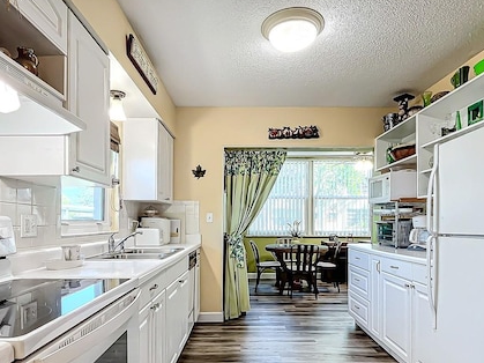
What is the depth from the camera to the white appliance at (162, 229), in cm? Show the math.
Opposite edges: (140, 227), (170, 227)
Physical span parallel to the image plane ≈ 31.3 cm
Span in pixels = 170 − 140 = 30 px
Focal length ≈ 350 px
Depth = focal length × physical span ÷ span in pixels = 350 × 31.3 ÷ 30 = 365.2 cm
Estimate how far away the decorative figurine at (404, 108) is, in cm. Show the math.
Opposite edges: (403, 92), (403, 120)
Physical span parallel to the image plane ≈ 27.8 cm
Span in pixels = 120 − 92 = 28 px
Depth = focal length × physical span ÷ span in pixels = 350 × 27.8 ÷ 28 = 347.5 cm
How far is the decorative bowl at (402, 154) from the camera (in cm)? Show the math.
Opposite edges: (386, 156), (415, 149)
Physical span parallel to the image plane ≈ 28.8 cm
Span in pixels = √((415 − 386)² + (156 − 149)²) = 30 px
Depth = focal length × physical span ÷ span in pixels = 350 × 28.8 ÷ 30 = 336.0 cm
